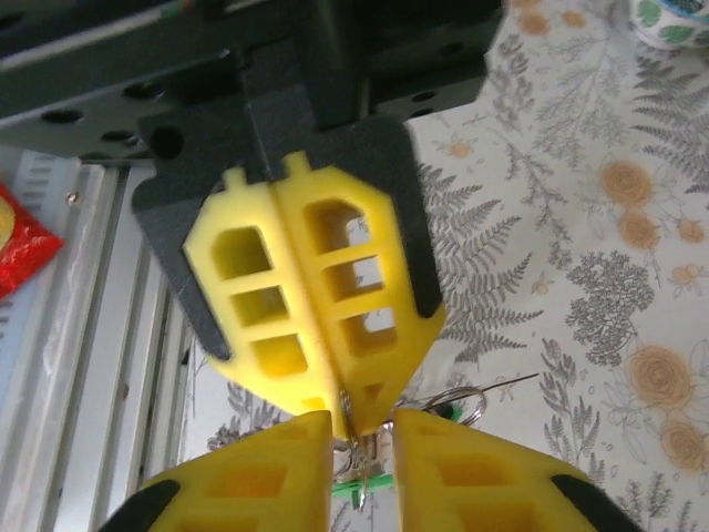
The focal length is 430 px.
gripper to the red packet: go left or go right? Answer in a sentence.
Horizontally, the red packet is offset from the gripper to the left.
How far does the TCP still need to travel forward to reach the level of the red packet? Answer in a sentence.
Along the gripper's pointing direction, the red packet lies ahead of the fingertips by 20.6cm.
